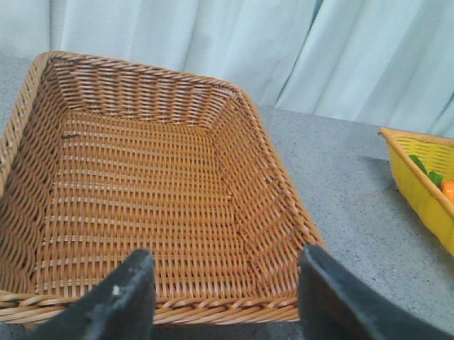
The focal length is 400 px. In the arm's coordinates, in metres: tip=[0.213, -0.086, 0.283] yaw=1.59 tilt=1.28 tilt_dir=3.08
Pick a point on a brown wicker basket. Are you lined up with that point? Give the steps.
Brown wicker basket: at (13, 205)
Going straight down, the gripper lands: below the picture
Gap right in the picture ≈ -0.110 m
Gap up in the picture ≈ 0.142 m
Picture right, in the arm's axes = (cos(yaw), sin(yaw)) = (cos(1.59), sin(1.59)) = (-0.019, 1.000)
Picture up, in the arm's axes = (-sin(yaw), cos(yaw)) = (-1.000, -0.019)
Move = gap right · picture right + gap up · picture up = -0.110 · (-0.019, 1.000) + 0.142 · (-1.000, -0.019) = (-0.140, -0.113) m
New position = tip + move = (0.213, -0.086) + (-0.140, -0.113) = (0.073, -0.199) m
Distance to move = √((-0.140)² + (-0.113)²) = 0.180 m
Lined up (within 0.02 m)? 0.180 ≥ 0.02, so no
